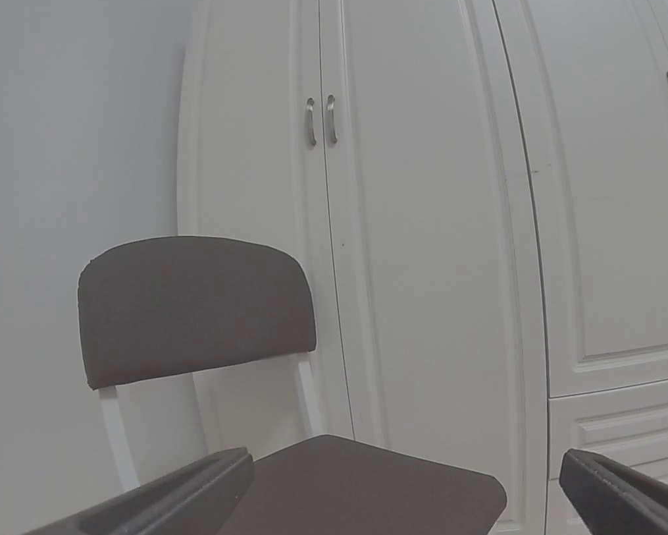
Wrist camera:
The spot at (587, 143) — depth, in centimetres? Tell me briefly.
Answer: The spot at (587, 143) lies at roughly 53.0 centimetres from the camera.
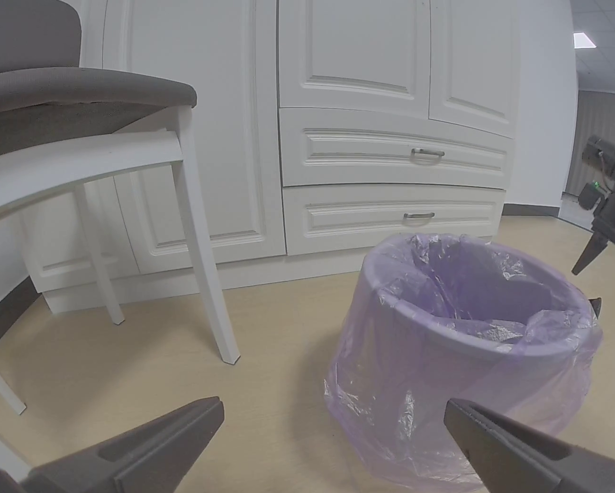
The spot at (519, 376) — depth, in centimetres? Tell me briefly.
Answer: The spot at (519, 376) lies at roughly 10.8 centimetres from the camera.
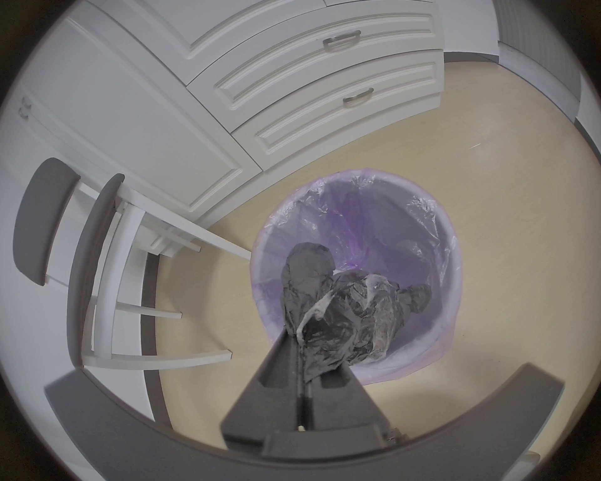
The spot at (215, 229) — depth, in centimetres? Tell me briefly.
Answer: The spot at (215, 229) lies at roughly 70.5 centimetres from the camera.
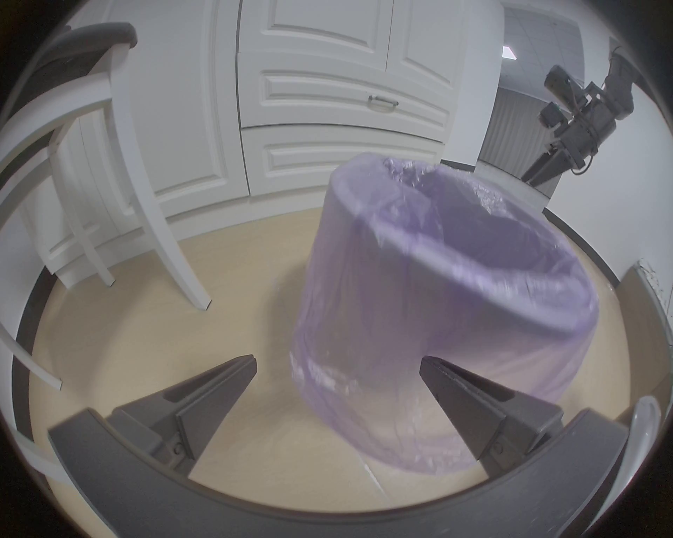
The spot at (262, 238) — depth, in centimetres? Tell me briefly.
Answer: The spot at (262, 238) lies at roughly 46.2 centimetres from the camera.
